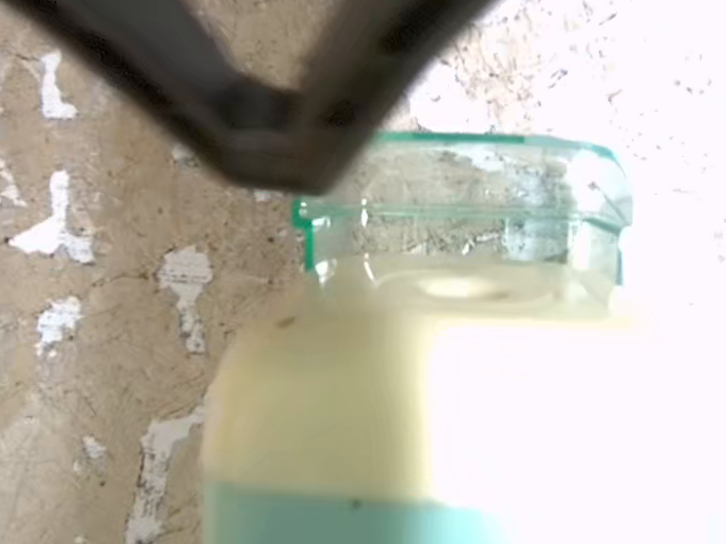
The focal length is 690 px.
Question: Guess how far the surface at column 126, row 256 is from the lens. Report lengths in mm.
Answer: 172 millimetres or so.

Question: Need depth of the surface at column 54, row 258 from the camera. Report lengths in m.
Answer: I'd estimate 0.177 metres.

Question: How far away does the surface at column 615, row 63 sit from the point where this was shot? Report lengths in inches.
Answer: I'd say 5.3 inches.

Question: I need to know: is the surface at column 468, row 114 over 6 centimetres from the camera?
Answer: yes

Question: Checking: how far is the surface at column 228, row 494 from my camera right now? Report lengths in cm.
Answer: Close to 7.1 centimetres.

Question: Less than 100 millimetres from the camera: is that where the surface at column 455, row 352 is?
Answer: yes

